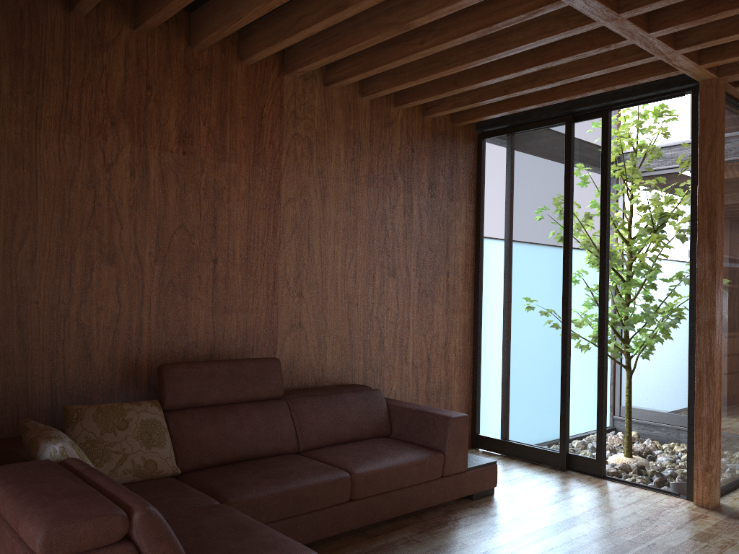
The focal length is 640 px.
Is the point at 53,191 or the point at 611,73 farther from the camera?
the point at 611,73

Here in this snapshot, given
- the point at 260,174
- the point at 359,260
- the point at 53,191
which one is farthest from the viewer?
the point at 359,260

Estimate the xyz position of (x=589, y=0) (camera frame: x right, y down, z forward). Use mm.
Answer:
(842, -1125, 2567)

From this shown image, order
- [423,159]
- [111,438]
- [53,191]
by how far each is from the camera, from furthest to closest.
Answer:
1. [423,159]
2. [53,191]
3. [111,438]

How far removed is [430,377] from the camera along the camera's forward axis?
433 cm

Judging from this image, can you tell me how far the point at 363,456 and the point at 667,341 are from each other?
372 centimetres

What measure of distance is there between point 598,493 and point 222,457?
83.5 inches

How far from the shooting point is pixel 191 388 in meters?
2.91

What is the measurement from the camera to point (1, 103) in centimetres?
261

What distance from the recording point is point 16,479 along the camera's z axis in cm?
176

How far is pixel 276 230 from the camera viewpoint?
350cm

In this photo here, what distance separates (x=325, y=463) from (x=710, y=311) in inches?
85.6

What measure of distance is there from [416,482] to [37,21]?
2664 millimetres

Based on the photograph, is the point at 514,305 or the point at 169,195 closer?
the point at 169,195

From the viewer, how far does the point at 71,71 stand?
9.17 ft

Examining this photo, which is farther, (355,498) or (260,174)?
(260,174)

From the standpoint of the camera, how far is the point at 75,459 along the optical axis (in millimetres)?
2013

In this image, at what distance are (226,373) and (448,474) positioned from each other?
1.23 metres

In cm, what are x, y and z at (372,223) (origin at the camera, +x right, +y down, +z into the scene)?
(-5, -36, 398)

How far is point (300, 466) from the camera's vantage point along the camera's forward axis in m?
2.86

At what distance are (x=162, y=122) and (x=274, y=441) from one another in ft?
5.32

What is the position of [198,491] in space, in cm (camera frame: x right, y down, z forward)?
(-71, 82, 250)

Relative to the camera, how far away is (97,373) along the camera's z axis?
2868 mm
